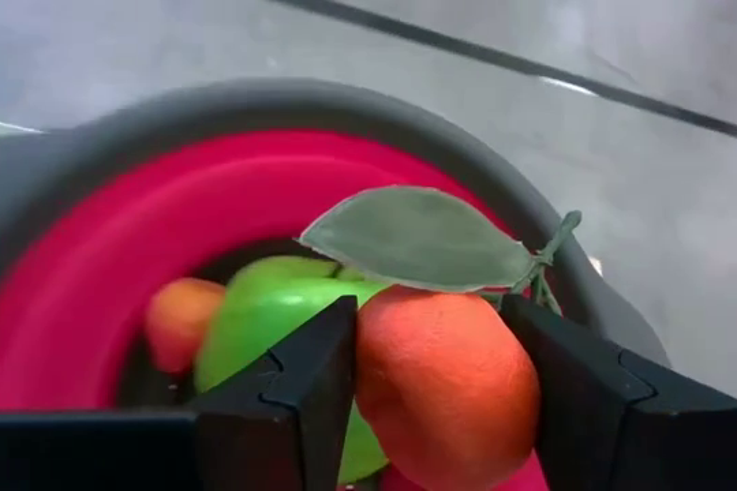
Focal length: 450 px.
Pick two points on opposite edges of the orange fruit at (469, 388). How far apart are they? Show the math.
Real size: about 3.7 cm
Opposite edges: (356, 388), (538, 388)
Size in the image = 538 - 356 = 182 px
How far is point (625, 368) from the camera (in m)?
0.068
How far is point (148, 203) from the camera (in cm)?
14.5
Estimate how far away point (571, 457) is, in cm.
7.4
